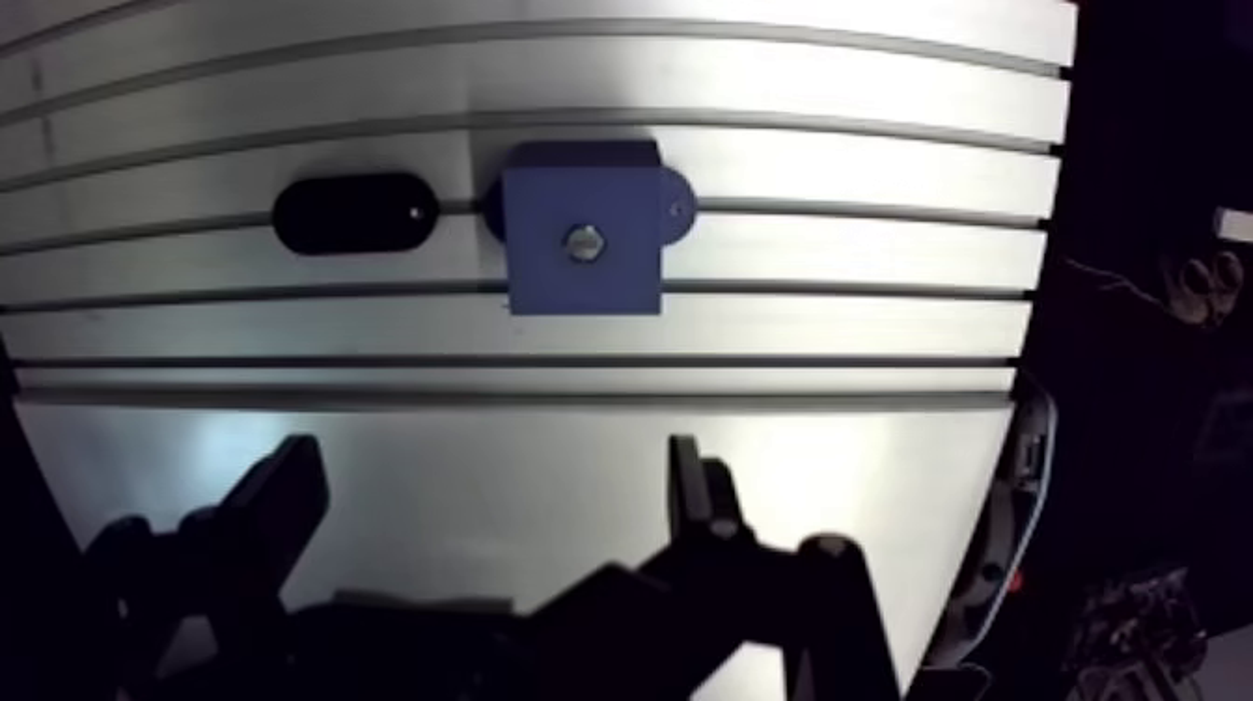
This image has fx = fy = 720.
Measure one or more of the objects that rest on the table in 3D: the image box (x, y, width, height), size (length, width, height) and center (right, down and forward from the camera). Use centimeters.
- black oval plate: [272, 173, 168, 82]; [10.1, 4.3, 2.0]; [-15.6, -8.0, 38.6] cm

